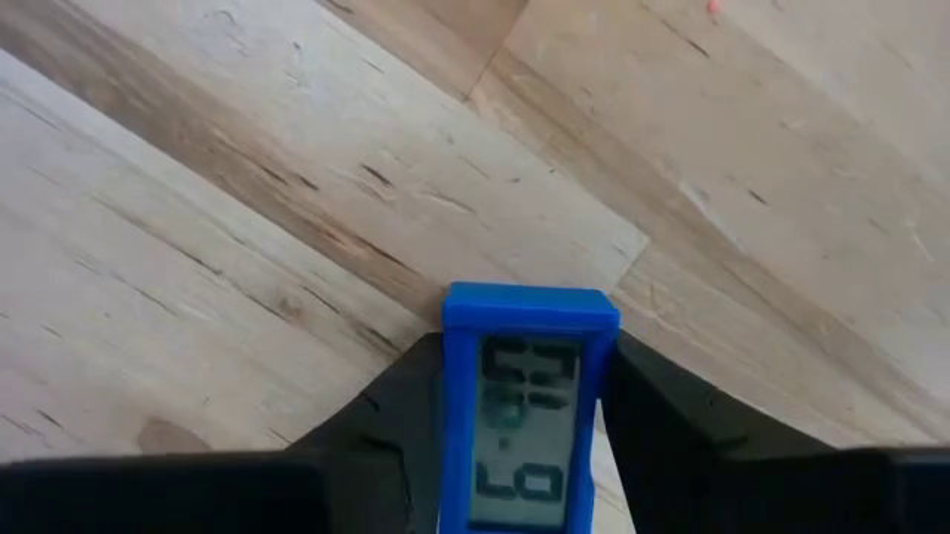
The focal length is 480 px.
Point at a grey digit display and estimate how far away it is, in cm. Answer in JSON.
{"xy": [529, 365], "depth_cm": 9.3}
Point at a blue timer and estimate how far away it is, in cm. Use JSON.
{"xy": [529, 335], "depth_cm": 9.2}
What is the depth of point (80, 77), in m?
0.09
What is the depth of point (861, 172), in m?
0.09
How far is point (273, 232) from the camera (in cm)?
9.9
